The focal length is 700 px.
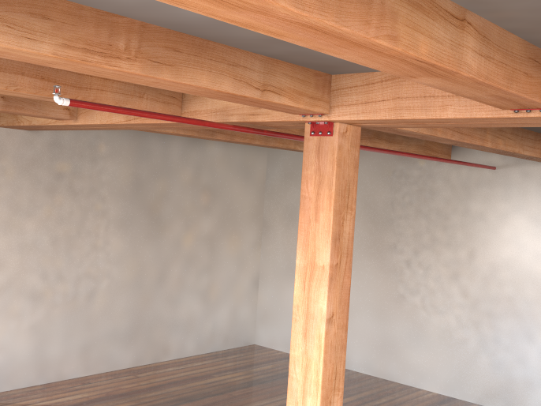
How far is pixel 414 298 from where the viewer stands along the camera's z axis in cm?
979

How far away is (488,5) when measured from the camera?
2846 mm

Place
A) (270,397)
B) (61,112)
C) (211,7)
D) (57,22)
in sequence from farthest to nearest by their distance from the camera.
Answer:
(270,397) → (61,112) → (57,22) → (211,7)

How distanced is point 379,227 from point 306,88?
5895mm

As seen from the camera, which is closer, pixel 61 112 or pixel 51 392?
pixel 61 112

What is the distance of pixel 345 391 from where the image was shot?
9292 mm

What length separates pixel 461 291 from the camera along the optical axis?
937cm

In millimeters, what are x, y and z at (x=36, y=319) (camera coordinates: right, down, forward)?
(-2845, 1416, 8396)

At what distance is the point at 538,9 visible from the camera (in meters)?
2.87

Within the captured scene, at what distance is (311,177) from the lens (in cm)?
497

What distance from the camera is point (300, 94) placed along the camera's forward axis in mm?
4481

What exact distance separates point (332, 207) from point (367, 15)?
2596mm

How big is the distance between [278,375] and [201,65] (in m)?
6.80

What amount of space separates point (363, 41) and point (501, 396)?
7.68 metres

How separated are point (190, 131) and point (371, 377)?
4.63m

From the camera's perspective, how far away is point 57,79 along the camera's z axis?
4.75m

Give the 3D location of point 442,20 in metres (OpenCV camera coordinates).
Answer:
(0.67, -0.71, 2.75)

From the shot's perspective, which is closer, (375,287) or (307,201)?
(307,201)

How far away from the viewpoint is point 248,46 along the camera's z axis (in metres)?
3.95

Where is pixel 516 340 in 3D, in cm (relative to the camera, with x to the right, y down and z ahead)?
(305, 171, 890)

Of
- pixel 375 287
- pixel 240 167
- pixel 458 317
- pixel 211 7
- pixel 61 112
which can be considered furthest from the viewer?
pixel 240 167

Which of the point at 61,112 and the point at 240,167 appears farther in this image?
the point at 240,167

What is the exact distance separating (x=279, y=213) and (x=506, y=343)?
4006mm
